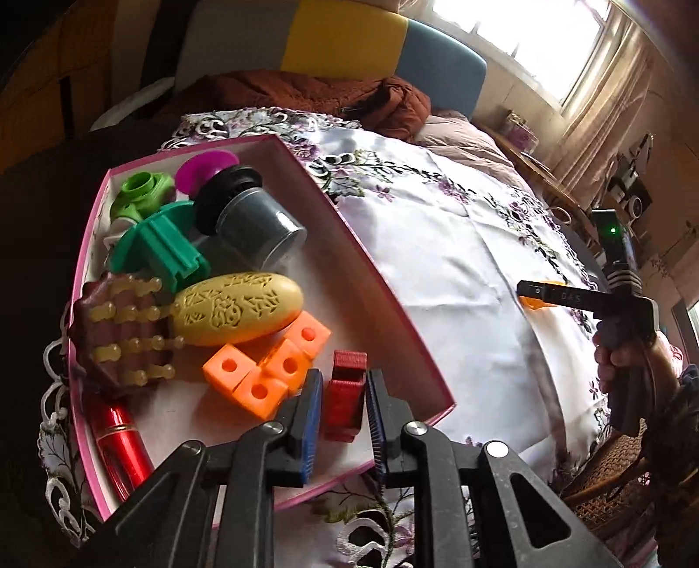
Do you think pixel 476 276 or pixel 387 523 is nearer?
pixel 387 523

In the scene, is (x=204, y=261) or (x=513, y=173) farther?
(x=513, y=173)

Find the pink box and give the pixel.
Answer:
(385,301)

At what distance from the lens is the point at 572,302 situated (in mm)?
178

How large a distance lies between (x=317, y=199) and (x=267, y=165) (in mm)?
96

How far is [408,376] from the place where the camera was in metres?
0.153

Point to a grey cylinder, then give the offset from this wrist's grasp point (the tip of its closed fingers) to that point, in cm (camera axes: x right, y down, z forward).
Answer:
[258, 225], offset (-4.9, -8.1, 1.5)

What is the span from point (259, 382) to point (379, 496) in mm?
95

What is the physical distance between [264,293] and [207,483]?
0.315ft

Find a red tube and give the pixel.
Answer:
(117, 445)

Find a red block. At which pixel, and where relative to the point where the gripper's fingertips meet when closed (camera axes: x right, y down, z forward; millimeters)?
(344, 395), offset (1, 5, -18)

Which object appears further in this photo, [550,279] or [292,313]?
[550,279]

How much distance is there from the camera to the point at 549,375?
0.204 m

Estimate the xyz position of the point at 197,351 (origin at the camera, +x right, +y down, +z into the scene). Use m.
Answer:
(-0.083, 0.027, 0.136)

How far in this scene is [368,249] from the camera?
8.78 inches

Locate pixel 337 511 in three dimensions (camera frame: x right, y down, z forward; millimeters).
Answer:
(-3, 108, 111)

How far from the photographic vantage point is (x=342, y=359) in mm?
118

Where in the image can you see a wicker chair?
(607, 480)

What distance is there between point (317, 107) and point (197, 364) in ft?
2.010

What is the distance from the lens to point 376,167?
316mm

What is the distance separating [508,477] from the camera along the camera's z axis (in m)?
0.051

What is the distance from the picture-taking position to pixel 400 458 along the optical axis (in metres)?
0.069
